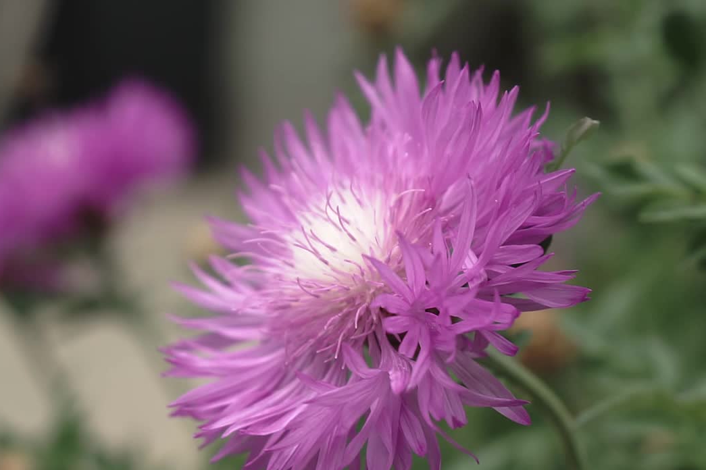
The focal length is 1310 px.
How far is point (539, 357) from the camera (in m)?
0.291
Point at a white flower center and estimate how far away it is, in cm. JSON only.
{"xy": [340, 236], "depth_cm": 19.4}
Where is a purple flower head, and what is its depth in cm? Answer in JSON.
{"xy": [376, 282], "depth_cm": 18.6}
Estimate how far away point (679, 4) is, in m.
0.261
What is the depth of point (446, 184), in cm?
18.4
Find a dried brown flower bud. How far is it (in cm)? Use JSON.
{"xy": [544, 342], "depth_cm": 28.9}
